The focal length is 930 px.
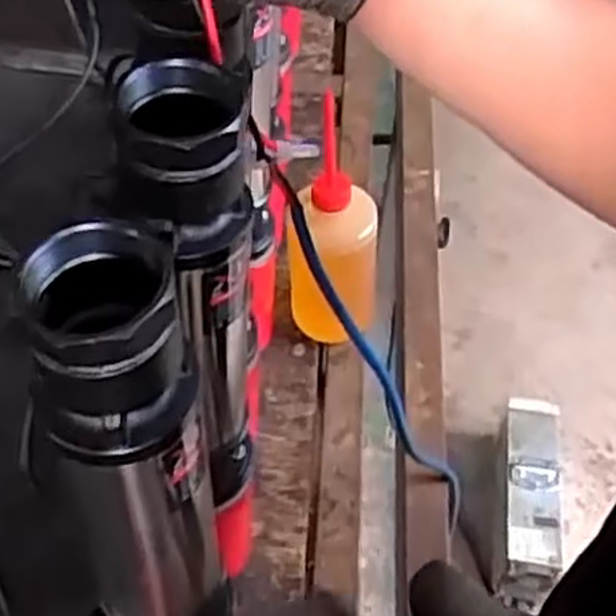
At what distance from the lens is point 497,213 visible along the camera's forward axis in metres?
1.998

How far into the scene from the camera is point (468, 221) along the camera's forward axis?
6.403ft

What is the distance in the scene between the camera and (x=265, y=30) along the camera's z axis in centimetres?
56.2

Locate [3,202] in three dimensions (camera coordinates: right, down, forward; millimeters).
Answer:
(-312, -108, 957)

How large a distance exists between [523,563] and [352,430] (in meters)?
0.757

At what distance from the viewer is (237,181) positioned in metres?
0.400

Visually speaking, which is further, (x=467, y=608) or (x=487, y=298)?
(x=487, y=298)

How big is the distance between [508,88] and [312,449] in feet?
1.405

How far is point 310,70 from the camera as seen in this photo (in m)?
1.091

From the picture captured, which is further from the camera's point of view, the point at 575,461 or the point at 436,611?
the point at 575,461

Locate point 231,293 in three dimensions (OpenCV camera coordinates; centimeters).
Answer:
(-3.6, -0.7, 44.3)

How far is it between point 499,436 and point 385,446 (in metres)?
0.209

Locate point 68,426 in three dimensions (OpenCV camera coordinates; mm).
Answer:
(-89, 44, 353)

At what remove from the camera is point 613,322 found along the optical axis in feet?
6.220

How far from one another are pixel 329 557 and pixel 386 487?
0.968m

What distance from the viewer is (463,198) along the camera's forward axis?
198.6 centimetres

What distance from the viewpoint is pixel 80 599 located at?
2.138ft

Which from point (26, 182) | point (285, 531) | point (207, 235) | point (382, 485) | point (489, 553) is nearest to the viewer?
point (207, 235)

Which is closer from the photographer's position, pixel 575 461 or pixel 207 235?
pixel 207 235

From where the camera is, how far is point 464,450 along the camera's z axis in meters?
1.635

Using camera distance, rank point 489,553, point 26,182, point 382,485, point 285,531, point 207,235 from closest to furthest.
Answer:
1. point 207,235
2. point 285,531
3. point 26,182
4. point 489,553
5. point 382,485

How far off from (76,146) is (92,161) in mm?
22

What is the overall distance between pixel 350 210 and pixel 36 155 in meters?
0.369
